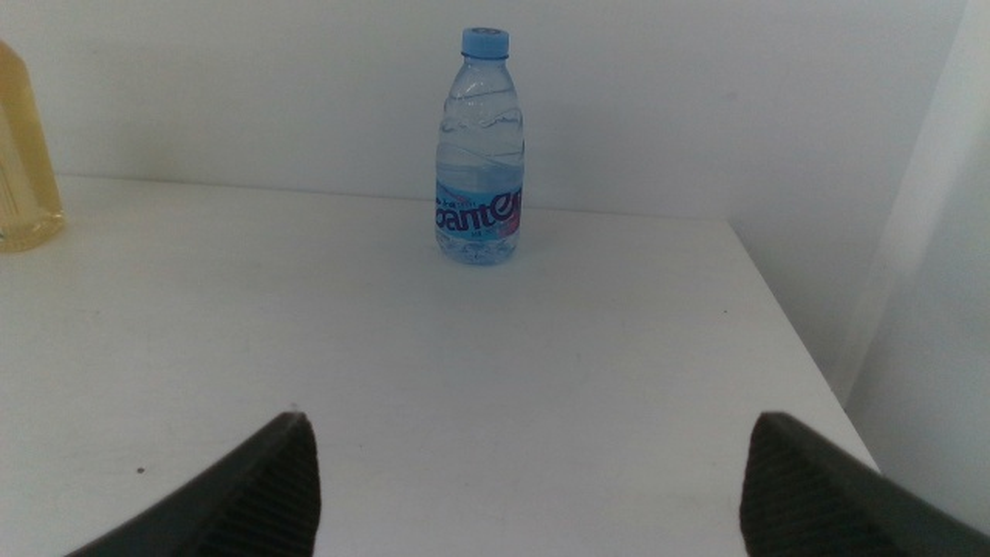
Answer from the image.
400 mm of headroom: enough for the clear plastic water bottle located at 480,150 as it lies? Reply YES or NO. YES
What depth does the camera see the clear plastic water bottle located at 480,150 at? 495 mm
